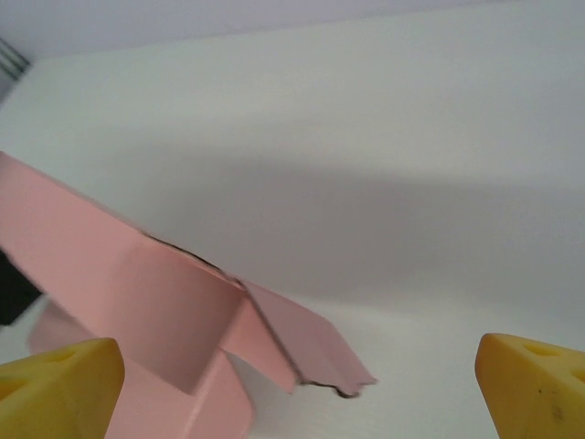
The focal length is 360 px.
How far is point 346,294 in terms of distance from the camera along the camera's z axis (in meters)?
0.295

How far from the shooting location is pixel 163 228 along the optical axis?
15.03 inches

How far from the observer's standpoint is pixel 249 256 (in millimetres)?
337

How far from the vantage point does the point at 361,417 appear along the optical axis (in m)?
0.249

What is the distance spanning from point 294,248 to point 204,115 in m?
0.233

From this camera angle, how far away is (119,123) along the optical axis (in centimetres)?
49.6

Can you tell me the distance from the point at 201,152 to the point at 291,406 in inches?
11.43

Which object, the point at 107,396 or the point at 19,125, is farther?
the point at 19,125

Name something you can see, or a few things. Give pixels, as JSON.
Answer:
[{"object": "paper box", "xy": [164, 312]}]

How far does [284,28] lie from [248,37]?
56 mm

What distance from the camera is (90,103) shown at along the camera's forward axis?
542 mm

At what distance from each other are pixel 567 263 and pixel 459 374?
0.116m

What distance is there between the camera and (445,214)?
0.305m

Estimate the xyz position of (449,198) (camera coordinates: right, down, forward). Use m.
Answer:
(0.135, -0.018, 0.311)

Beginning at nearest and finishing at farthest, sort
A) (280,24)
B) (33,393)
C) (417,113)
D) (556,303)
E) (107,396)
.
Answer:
1. (33,393)
2. (107,396)
3. (556,303)
4. (417,113)
5. (280,24)

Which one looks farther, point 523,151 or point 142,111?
point 142,111

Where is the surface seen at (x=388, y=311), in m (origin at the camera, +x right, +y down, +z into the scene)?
(0.074, 0.072, 0.279)

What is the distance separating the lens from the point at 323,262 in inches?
12.37
